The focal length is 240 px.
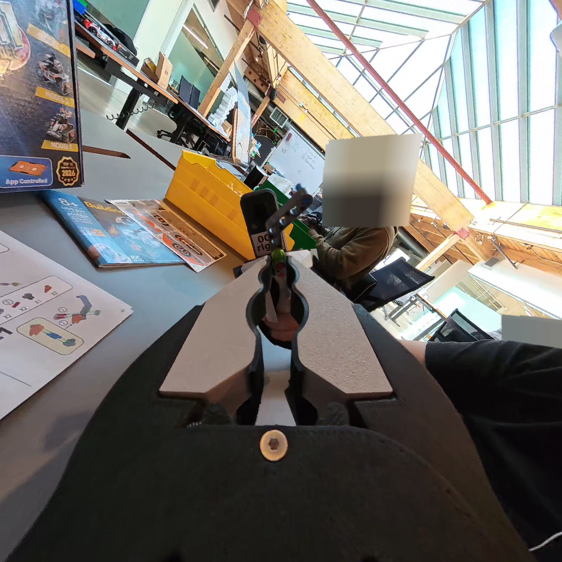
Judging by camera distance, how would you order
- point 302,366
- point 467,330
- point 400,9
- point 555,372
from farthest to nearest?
point 400,9 > point 467,330 > point 555,372 > point 302,366

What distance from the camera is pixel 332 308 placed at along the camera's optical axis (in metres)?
0.093

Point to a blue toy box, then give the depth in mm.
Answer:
(36, 91), 209 mm

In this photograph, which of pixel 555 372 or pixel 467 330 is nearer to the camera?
pixel 555 372

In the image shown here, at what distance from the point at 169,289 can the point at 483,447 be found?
44.5 centimetres

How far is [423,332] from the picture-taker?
4.795m

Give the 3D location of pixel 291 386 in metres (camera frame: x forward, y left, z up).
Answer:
(0.305, -0.013, -0.136)

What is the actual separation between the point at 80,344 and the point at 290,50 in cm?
681.7

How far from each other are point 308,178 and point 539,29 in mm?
4025

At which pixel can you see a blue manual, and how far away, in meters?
[106, 231], 0.285 meters

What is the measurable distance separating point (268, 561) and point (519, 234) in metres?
6.823

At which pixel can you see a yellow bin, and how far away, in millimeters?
(207,194), 478 millimeters

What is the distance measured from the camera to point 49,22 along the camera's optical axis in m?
0.206

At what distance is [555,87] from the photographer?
3655mm

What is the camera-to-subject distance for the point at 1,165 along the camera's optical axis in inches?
7.76

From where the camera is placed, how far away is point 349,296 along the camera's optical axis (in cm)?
127.5

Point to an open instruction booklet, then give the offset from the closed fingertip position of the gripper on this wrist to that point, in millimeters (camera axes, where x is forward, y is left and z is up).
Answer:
[45,319], offset (20, 172, -43)

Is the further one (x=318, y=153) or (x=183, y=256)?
(x=318, y=153)

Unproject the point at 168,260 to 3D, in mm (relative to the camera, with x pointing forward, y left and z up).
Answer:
(328, 157, 29)

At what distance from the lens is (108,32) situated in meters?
1.860

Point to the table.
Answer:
[158,291]

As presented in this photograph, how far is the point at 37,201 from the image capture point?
0.833 feet
